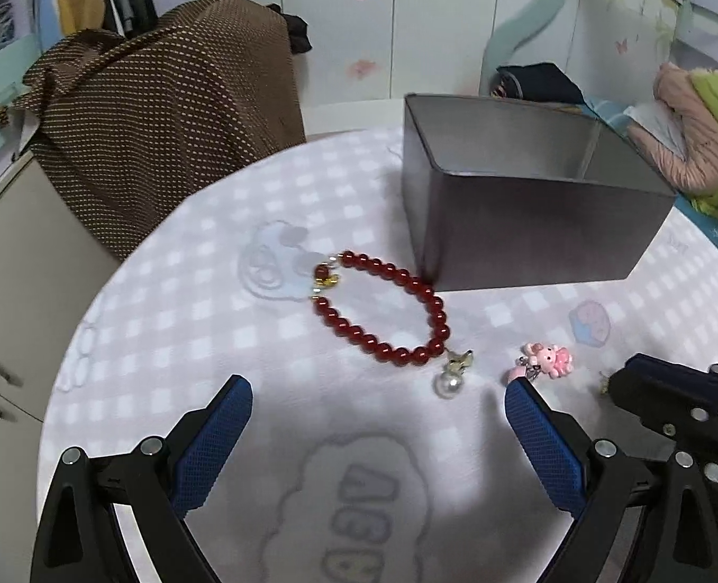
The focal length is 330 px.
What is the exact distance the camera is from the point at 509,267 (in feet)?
0.471

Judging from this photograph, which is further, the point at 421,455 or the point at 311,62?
the point at 311,62

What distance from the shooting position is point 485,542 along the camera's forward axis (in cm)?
8.6

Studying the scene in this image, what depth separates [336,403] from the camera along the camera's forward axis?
0.127 meters

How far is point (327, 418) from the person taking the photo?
123mm

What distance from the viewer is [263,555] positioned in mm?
88

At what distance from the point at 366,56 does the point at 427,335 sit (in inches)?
48.07

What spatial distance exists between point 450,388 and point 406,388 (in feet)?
0.060

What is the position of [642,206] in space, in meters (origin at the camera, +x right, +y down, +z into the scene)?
(0.135, -0.041, 0.107)

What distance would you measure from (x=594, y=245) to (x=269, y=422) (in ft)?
0.566

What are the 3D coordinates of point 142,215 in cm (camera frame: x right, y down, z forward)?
(-47.7, -16.3, 58.1)

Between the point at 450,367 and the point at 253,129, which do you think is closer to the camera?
the point at 450,367

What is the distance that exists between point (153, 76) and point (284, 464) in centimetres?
56.5

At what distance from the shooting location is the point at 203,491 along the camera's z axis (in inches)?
2.74

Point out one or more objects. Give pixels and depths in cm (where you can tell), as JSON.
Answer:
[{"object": "pearl earring", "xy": [450, 382], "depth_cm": 12.7}, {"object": "pink bear charm", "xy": [551, 361], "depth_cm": 12.3}, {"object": "red bead bracelet", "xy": [384, 313]}, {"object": "open grey tin", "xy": [527, 223], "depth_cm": 12.1}, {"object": "brown dotted cloth", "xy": [167, 107], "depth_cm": 39.9}]

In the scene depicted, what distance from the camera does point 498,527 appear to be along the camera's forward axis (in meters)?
0.089

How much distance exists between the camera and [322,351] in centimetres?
14.2

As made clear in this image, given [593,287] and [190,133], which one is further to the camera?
[190,133]
